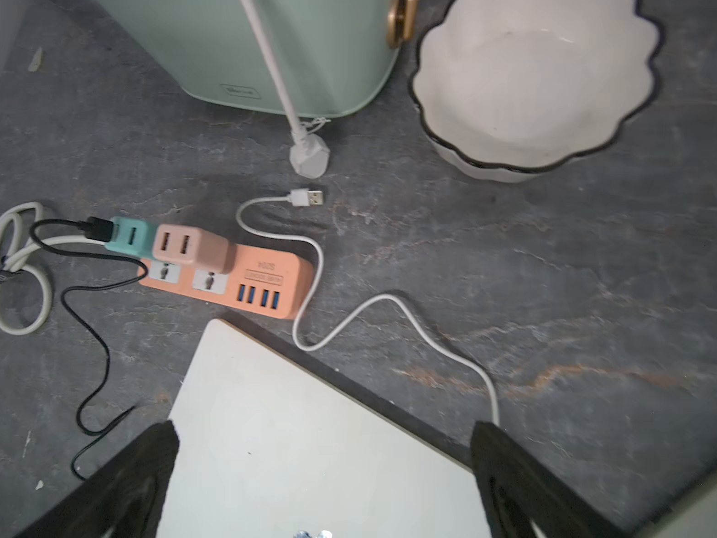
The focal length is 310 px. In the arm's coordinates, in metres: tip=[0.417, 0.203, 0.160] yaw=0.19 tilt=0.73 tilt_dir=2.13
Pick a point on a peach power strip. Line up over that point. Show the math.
Peach power strip: at (264, 288)
Going straight down, the gripper lands at: (385, 375)
Gap right in the image ≈ -0.089 m
Gap up in the image ≈ 0.061 m
Image right, in the arm's axes = (cos(yaw), sin(yaw)) = (cos(0.19), sin(0.19)) = (0.982, 0.189)
Image up, in the arm's axes = (-sin(yaw), cos(yaw)) = (-0.189, 0.982)
Move = gap right * image right + gap up * image up = -0.089 * (0.982, 0.189) + 0.061 * (-0.189, 0.982) = (-0.099, 0.043) m
Target = tip + move = (0.417, 0.203) + (-0.099, 0.043) = (0.318, 0.246) m
Distance to move = sqrt((-0.099)^2 + 0.043^2) = 0.108 m
Lined up to begin with (within 0.02 m)? 0.108 >= 0.02, so no
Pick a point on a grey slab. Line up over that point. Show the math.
Grey slab: at (593, 278)
Going straight down, the gripper lands at: (385, 375)
Gap right in the image ≈ 0.140 m
Gap up in the image ≈ 0.065 m
Image right, in the arm's axes = (cos(yaw), sin(yaw)) = (cos(0.19), sin(0.19)) = (0.982, 0.189)
Image up, in the arm's axes = (-sin(yaw), cos(yaw)) = (-0.189, 0.982)
Move = gap right * image right + gap up * image up = 0.140 * (0.982, 0.189) + 0.065 * (-0.189, 0.982) = (0.125, 0.090) m
Target = tip + move = (0.417, 0.203) + (0.125, 0.090) = (0.542, 0.293) m
Distance to move = sqrt(0.125^2 + 0.090^2) = 0.154 m
Lined up to begin with (within 0.02 m)? 0.154 >= 0.02, so no
